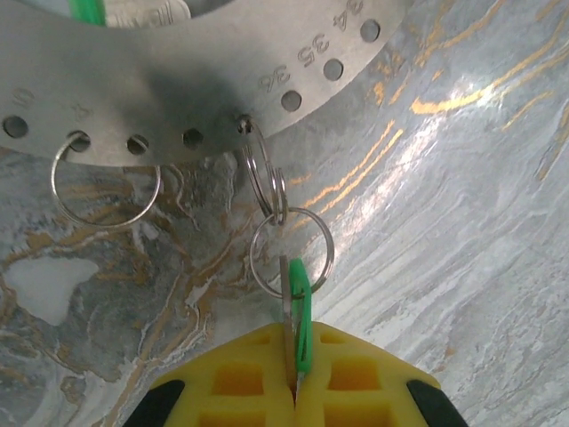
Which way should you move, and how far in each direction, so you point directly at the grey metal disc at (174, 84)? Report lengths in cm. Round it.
3 cm to the left and 6 cm up
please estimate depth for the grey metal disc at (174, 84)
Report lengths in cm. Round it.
8 cm
